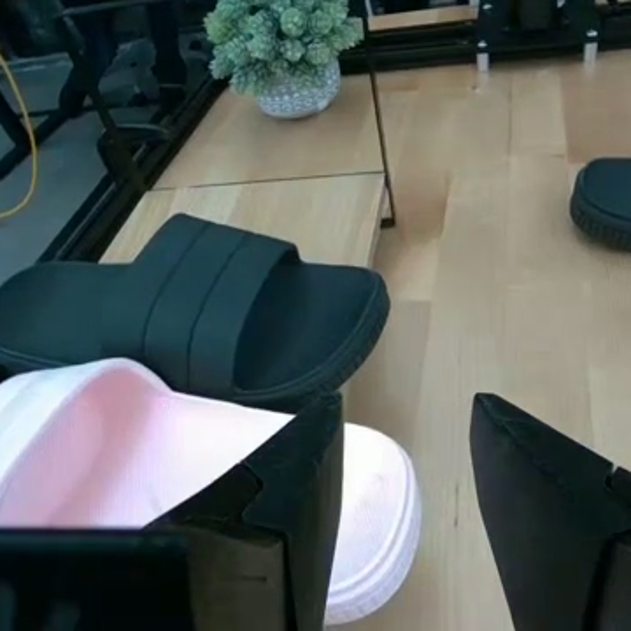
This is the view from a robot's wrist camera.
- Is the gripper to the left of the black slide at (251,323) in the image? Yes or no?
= No
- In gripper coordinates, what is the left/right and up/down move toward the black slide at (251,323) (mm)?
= 61 left, then 37 down
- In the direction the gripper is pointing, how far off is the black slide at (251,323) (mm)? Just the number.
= 156
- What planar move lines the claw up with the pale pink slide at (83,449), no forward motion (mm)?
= 126 left, then 76 down
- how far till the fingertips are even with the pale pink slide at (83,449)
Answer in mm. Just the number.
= 108
